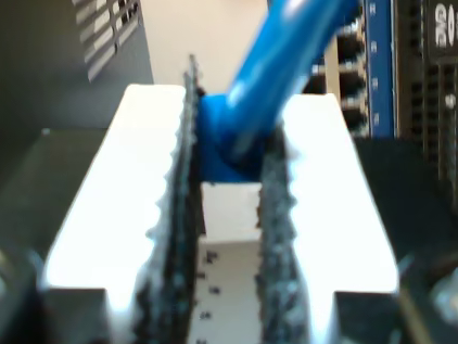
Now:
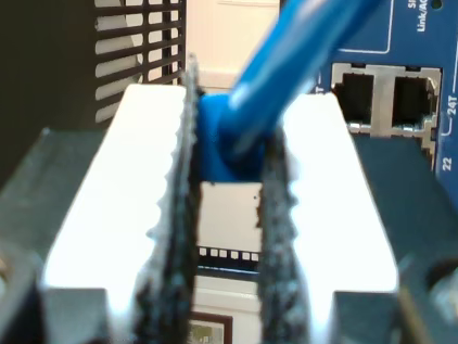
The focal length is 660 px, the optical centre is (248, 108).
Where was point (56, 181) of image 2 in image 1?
on the gripper
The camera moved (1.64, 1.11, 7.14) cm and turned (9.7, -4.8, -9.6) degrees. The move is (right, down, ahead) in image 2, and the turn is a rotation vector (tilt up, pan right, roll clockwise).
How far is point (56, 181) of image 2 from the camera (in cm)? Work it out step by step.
In image 1: it moves with the camera, so can't triangulate
Estimated depth ≈ 8.2 cm
